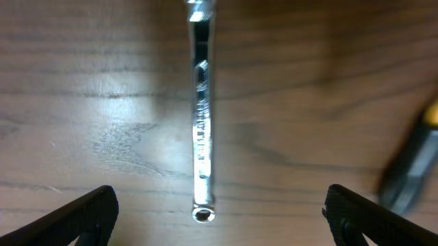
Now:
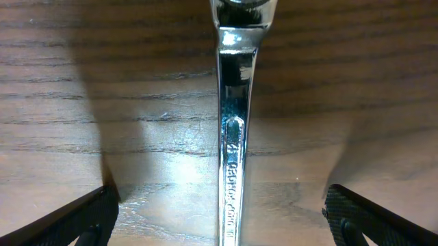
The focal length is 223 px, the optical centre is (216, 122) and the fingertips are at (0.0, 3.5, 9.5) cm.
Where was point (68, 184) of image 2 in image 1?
[82, 125]
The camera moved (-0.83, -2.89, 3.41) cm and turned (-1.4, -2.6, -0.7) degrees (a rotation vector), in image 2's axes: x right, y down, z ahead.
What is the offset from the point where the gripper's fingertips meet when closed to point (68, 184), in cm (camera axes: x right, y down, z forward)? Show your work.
Match in image 1: (82, 125)
Lens distortion: small
Without the rotation = (82, 125) rotated by (1.4, 2.6, 0.7) degrees = (95, 118)
Shift in y = 118 - 184 = -66 px
Pixels from centre = 118 - 122 = -4 px
Depth = (focal length * move down - pixels from centre * move ahead) / shift = (223 * (-2.89) - (-4) * 3.41) / (-66) = (-644.47 - (-13.64)) / (-66) = -630.83 / (-66) = 9.6 cm
Right of the camera = (x - centre x) * depth / focal length = (68 - 216) * 9.6 / 223 = -6.4 cm
Down from the camera = (y - centre y) * depth / focal length = (184 - 122) * 9.6 / 223 = 2.7 cm
From the fingertips = (right, down, depth) - fingertips = (-6.4, 2.7, 9.6) - (0.0, 3.5, 9.5) = (-6.4, -0.8, 0.1) cm
Between the fingers? no
